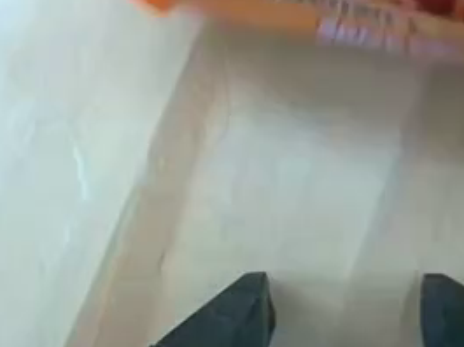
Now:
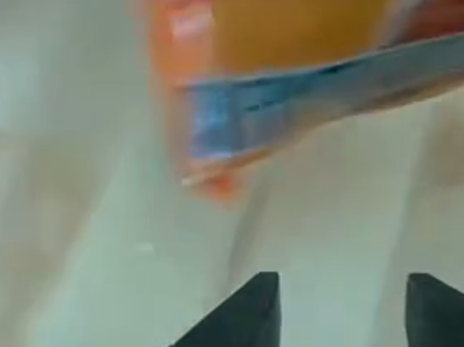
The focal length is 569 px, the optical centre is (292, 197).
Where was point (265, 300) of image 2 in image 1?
on the gripper
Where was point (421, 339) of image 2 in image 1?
on the gripper
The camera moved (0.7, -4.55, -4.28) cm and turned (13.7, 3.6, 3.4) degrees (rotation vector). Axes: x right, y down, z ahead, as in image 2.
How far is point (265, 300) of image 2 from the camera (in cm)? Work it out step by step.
Same point in image 1: it moves with the camera, so can't triangulate
Depth ≈ 9.1 cm
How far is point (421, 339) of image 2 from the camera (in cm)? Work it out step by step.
Same point in image 1: it moves with the camera, so can't triangulate
Depth ≈ 9.4 cm
